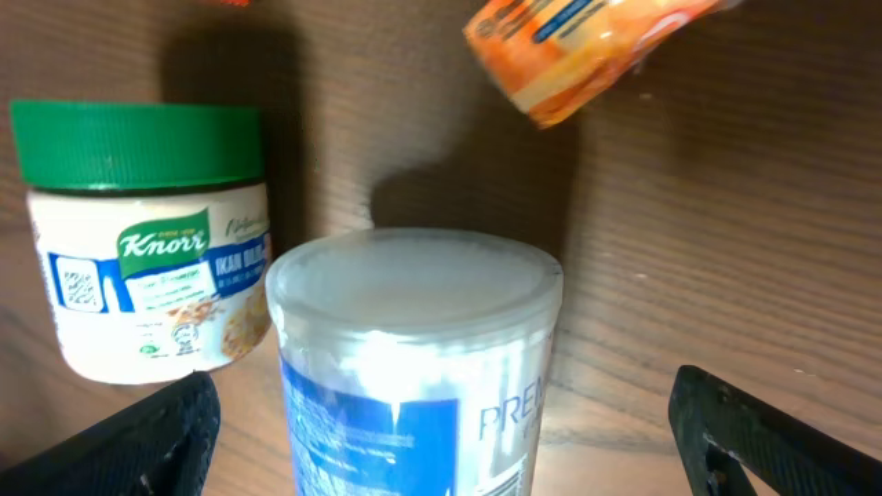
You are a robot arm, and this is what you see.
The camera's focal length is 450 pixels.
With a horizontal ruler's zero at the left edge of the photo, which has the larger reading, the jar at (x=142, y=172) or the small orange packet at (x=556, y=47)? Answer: the small orange packet
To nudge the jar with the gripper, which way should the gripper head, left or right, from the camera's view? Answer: left
